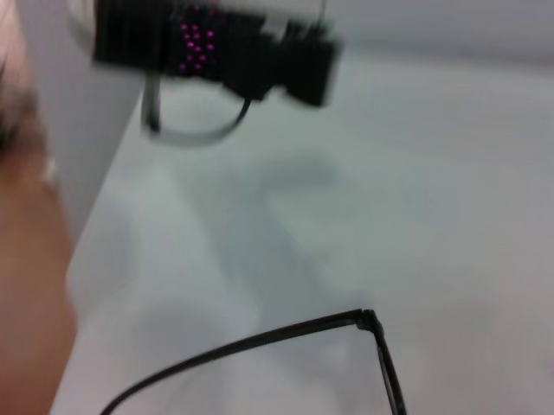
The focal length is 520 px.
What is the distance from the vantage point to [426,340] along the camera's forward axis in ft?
1.24

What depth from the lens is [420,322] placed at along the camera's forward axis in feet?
1.27

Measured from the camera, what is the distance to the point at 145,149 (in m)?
0.56

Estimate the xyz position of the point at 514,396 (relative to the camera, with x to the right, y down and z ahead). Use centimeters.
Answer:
(15.6, 12.6, 35.6)

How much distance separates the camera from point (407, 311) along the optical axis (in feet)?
1.29

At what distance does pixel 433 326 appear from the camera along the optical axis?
1.268 ft

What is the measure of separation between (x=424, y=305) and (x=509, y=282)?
0.08 metres

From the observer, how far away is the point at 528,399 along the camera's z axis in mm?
356

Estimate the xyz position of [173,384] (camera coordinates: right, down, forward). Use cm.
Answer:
(-7.6, 12.2, 36.7)

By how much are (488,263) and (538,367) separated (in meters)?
0.09

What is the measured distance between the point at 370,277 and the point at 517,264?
0.13 meters

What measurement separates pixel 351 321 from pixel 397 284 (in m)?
0.05

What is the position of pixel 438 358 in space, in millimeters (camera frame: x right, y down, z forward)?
(108, 105, 369)

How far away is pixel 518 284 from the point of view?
1.395 ft

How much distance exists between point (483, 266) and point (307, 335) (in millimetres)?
161

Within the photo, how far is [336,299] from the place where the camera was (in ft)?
1.30

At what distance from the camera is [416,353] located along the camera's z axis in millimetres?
370
